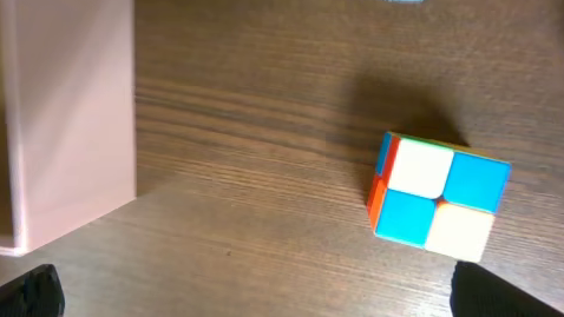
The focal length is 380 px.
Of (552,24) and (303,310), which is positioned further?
(303,310)

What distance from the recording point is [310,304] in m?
0.259

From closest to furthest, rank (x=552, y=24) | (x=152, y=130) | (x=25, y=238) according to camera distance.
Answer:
(x=25, y=238)
(x=552, y=24)
(x=152, y=130)

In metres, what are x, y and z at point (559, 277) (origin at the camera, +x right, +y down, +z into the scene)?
(0.159, 0.068, 0.237)

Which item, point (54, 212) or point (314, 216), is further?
point (314, 216)

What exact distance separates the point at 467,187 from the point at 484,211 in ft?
0.044

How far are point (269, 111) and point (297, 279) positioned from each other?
0.370ft

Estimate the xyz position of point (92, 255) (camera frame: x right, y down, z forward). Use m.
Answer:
(-0.142, 0.073, 0.276)

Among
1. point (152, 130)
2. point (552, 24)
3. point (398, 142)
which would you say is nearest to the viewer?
point (398, 142)

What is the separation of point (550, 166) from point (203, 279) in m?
0.224

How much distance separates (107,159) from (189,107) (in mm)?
62

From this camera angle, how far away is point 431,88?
9.04 inches

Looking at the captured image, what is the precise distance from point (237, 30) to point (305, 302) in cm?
18.3

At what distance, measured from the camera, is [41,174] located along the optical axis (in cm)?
16.7

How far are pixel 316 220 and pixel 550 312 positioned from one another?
17.8 cm

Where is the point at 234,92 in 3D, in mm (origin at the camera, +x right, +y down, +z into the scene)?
(-31, -43, 245)

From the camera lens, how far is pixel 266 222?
25.5 centimetres

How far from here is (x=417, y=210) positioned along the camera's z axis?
19.1cm

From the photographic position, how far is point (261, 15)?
9.28 inches

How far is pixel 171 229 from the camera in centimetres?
26.5

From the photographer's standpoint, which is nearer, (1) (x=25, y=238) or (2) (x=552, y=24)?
(1) (x=25, y=238)

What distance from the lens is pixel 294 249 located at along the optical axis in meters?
0.255

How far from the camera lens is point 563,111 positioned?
22.3cm
